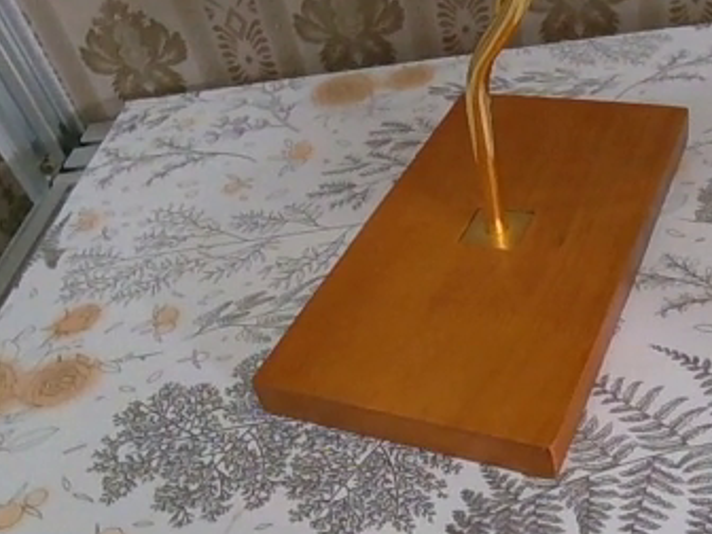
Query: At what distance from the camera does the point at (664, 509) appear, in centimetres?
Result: 24.8cm
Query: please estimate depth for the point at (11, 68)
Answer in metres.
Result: 0.573m
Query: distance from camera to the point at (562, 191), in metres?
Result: 0.361m
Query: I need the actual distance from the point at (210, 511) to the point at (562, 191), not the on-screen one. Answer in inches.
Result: 7.8in
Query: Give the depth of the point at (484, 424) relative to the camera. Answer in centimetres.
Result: 27.4cm
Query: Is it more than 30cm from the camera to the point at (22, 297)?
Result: Yes
